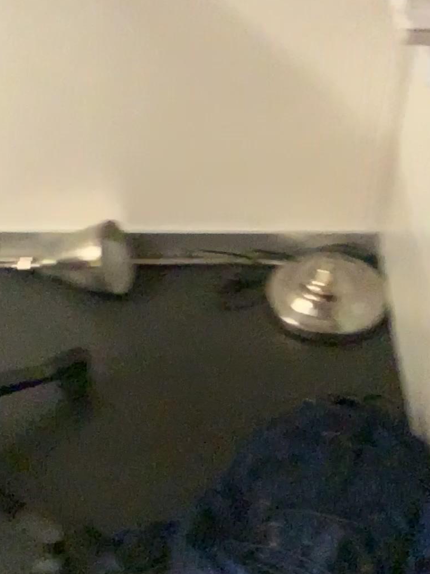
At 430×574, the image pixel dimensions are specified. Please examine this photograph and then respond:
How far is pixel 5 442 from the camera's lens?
5.31 ft

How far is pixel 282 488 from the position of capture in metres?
1.38

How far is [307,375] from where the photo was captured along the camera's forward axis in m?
1.75

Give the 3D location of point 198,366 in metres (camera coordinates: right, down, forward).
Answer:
(-0.03, 0.16, 1.76)

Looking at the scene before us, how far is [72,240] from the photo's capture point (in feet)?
6.37

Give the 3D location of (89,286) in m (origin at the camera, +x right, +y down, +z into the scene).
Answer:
(-0.27, 0.00, 1.91)

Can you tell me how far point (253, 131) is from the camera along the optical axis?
5.86 feet

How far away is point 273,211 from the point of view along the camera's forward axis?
192 cm

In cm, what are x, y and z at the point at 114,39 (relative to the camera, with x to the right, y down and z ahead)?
(-18, -45, 166)

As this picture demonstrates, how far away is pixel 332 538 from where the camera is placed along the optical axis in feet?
4.26

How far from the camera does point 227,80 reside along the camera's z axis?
1711 millimetres

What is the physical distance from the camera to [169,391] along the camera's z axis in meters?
1.71
